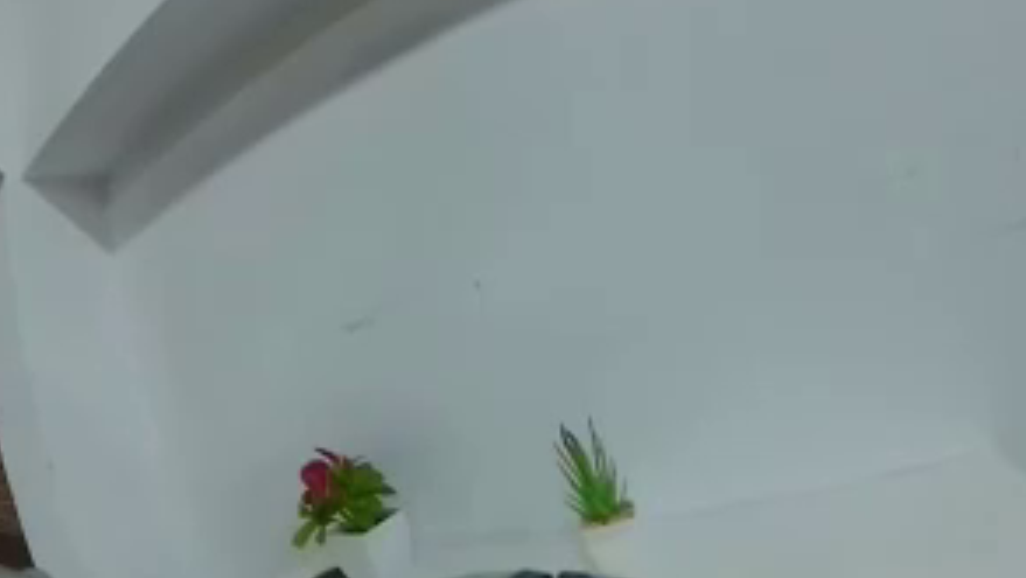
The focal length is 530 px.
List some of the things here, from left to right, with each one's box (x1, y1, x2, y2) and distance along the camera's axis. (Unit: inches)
potted green plant: [557, 424, 634, 557]; 17.7 in
white flower vase: [581, 515, 634, 574]; 17.1 in

